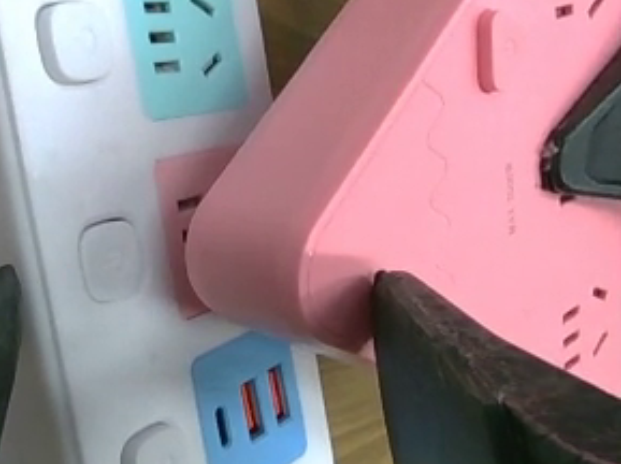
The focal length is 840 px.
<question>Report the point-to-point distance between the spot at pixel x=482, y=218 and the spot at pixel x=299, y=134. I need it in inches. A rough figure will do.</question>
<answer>~2 inches</answer>
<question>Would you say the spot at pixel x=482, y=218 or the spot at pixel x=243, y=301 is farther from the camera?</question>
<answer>the spot at pixel x=482, y=218</answer>
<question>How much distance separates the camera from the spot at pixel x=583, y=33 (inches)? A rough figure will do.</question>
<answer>~8 inches</answer>
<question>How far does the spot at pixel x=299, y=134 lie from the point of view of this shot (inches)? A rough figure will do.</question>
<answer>~6 inches</answer>
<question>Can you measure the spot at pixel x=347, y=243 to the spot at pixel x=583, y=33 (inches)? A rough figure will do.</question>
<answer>~4 inches</answer>
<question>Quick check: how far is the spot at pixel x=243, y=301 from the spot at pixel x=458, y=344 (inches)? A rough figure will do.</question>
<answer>~2 inches</answer>
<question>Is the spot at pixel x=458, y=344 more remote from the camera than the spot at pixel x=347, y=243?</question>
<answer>no</answer>
